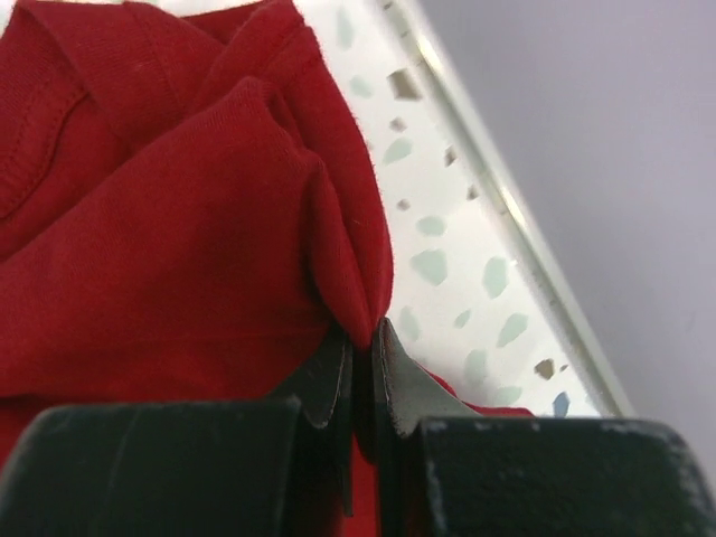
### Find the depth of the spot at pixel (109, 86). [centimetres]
12.3 centimetres

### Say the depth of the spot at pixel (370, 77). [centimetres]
18.1 centimetres

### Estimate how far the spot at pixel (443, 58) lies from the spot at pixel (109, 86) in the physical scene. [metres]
0.140 metres

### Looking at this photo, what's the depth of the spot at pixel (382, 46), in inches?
7.2 inches

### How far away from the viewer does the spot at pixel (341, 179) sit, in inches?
5.0 inches

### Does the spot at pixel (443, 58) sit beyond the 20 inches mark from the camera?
no

